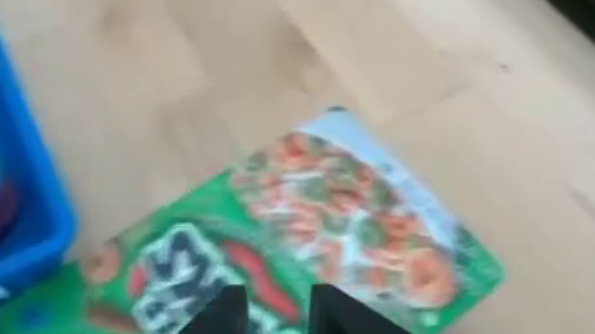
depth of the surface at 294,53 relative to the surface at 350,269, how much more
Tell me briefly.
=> Roughly 99 mm farther from the camera.
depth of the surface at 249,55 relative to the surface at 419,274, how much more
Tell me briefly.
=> Roughly 94 mm farther from the camera.
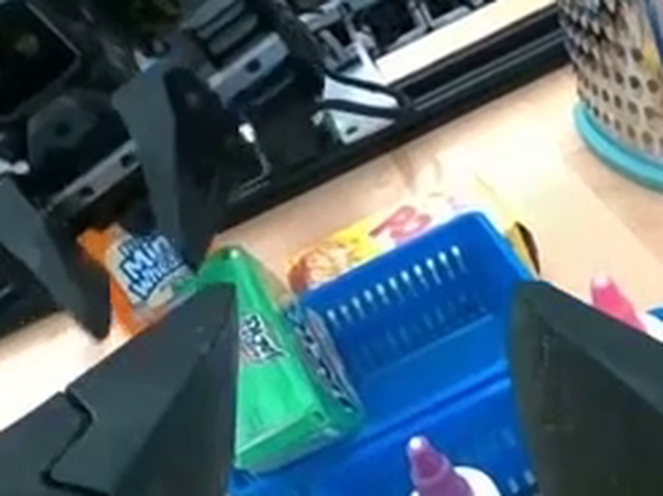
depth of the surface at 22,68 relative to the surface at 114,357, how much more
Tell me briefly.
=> Roughly 227 mm farther from the camera.
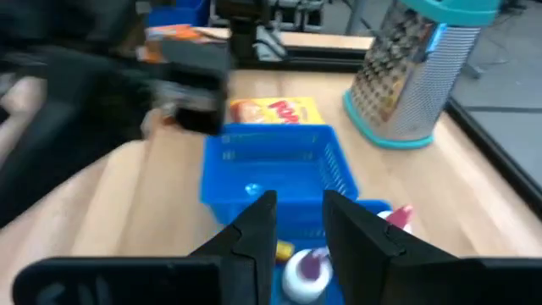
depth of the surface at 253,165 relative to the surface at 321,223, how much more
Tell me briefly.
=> Roughly 81 mm farther from the camera.
